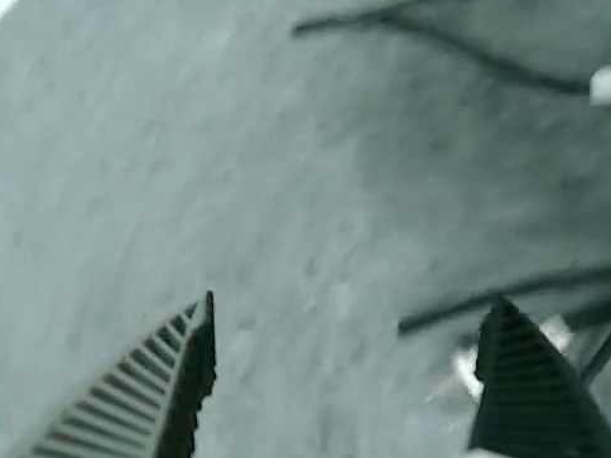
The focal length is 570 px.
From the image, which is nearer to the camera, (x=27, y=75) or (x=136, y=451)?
(x=136, y=451)

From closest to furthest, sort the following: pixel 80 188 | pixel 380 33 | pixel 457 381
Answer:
pixel 457 381 < pixel 380 33 < pixel 80 188

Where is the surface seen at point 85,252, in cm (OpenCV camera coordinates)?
(-11.6, 1.3, 29.6)

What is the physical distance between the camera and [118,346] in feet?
0.93

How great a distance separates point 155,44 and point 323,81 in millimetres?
98

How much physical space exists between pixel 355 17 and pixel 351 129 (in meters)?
0.05

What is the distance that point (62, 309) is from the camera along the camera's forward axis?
0.974ft

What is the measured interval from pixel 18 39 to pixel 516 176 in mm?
289

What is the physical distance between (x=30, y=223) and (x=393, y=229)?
20.2 centimetres

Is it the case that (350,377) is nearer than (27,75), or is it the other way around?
(350,377)

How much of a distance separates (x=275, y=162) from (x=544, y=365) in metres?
0.18

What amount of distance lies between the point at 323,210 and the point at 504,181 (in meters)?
0.07

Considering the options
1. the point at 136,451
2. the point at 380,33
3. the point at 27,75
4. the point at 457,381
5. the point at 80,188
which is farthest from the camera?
the point at 27,75

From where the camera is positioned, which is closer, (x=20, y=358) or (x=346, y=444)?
(x=346, y=444)

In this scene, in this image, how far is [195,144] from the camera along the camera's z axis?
11.01 inches

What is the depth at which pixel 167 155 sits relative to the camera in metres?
0.28

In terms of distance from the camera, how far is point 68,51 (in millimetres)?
315

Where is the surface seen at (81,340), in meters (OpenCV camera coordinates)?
(-0.116, 0.057, 0.291)

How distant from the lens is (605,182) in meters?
0.22

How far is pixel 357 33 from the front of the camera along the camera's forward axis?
0.26 m

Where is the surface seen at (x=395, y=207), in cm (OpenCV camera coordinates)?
(3.8, -0.9, 24.3)

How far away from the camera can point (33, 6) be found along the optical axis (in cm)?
32.8

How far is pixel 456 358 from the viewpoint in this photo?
22.8 cm
